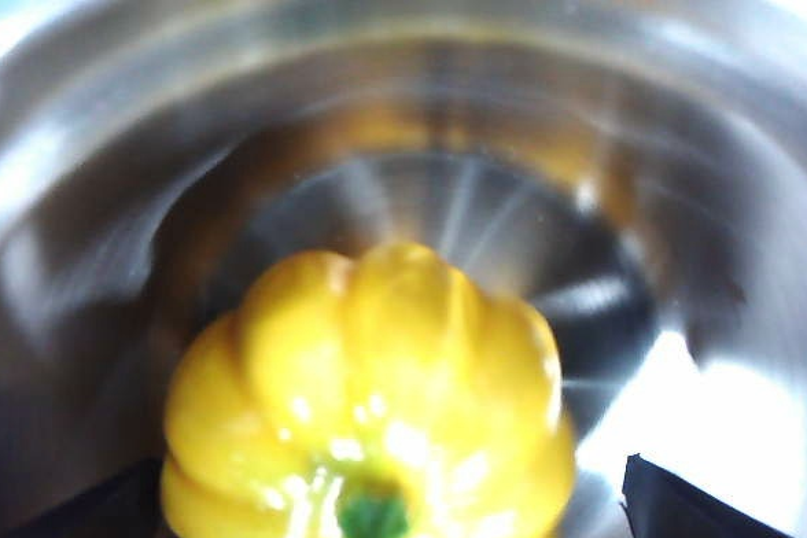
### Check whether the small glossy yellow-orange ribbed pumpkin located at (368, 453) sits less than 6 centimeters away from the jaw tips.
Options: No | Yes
Yes

